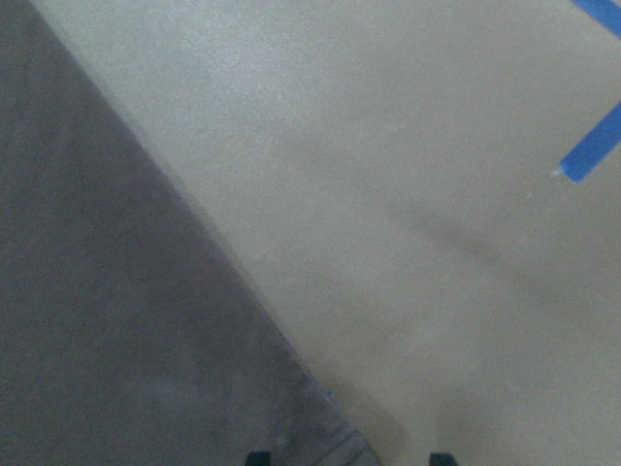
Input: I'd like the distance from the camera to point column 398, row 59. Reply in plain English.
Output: About 18.0 centimetres.
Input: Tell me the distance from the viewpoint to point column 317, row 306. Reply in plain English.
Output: 16.7 centimetres or so.
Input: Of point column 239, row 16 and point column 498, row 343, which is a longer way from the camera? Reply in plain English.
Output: I think point column 239, row 16.
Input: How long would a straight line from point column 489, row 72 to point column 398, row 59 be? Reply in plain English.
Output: Looks like 3.6 centimetres.
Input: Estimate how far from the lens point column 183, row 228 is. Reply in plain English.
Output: Maybe 17.7 centimetres.
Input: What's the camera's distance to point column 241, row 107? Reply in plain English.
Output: It's 18.4 centimetres away.
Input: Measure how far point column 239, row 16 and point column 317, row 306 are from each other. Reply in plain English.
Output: My estimate is 12.6 centimetres.
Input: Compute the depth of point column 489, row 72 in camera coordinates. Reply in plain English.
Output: It's 17.6 centimetres away.
